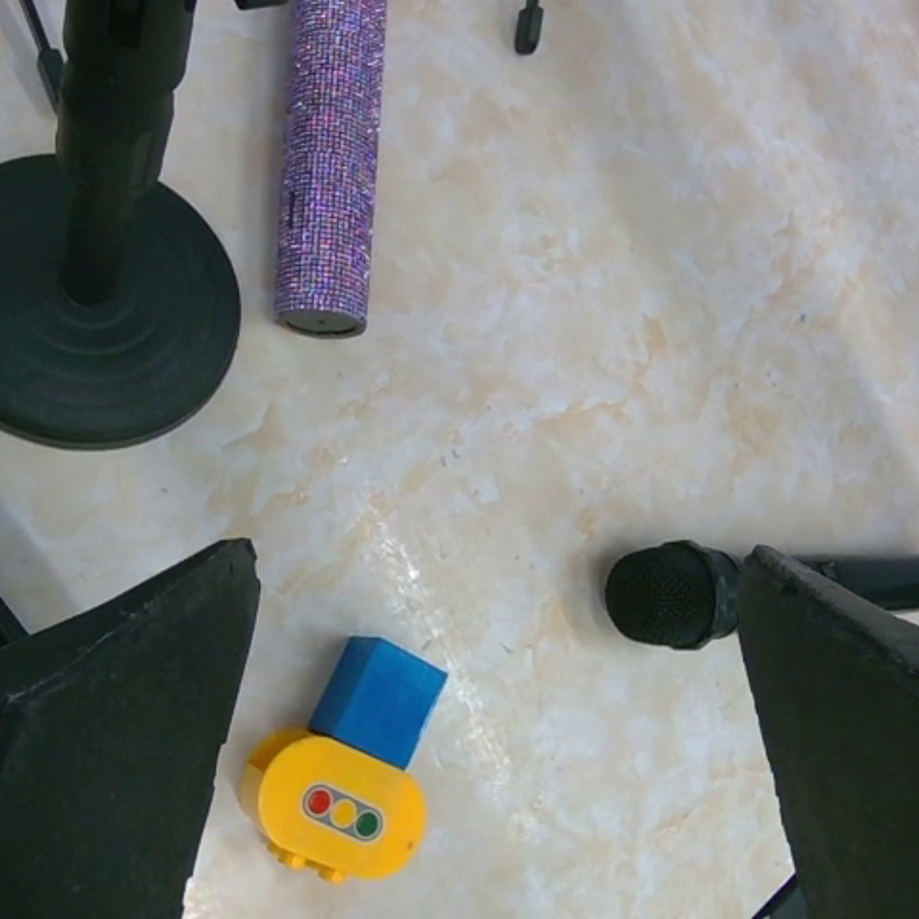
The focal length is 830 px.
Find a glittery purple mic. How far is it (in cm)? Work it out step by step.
Position in the image: (336, 66)
Endpoints: (284, 164), (376, 170)
Span in pixels = √((376 - 284)² + (170 - 164)²) = 92 px
Physical span ≈ 3.6 cm
Distance = focal length × physical span / span in pixels = 830 × 3.6 / 92 = 32.5 cm
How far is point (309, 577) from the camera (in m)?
0.33
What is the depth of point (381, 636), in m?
0.34
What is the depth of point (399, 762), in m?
0.30
